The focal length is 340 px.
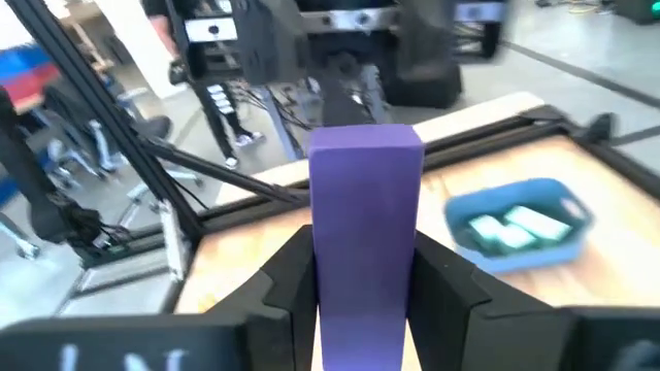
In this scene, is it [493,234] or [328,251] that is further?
[493,234]

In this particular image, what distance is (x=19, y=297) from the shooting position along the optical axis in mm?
2241

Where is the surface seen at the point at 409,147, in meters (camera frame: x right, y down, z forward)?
(0.017, -0.007, 0.071)

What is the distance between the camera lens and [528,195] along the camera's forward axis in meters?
0.437

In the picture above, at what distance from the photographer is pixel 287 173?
0.767 meters

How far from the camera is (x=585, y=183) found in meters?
0.476

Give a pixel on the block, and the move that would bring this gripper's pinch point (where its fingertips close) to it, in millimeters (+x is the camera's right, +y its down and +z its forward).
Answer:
[366, 206], offset (-2, -13, -33)

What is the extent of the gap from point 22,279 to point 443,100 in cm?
333.9

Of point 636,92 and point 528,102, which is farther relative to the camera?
point 636,92

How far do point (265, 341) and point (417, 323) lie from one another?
0.057m

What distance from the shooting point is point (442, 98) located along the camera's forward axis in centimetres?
234.8

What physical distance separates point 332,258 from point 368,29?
0.158 meters

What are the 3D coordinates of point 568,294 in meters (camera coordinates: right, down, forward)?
(0.266, 0.125, 0.363)

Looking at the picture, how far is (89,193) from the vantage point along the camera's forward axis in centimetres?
337.7

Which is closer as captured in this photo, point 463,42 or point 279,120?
point 463,42

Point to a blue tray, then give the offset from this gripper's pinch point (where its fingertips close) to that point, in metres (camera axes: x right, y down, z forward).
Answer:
[516, 196], offset (0.241, 0.001, 0.332)

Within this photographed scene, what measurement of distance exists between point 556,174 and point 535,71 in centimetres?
245.6

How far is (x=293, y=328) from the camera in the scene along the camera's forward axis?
58mm

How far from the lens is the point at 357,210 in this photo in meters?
0.076
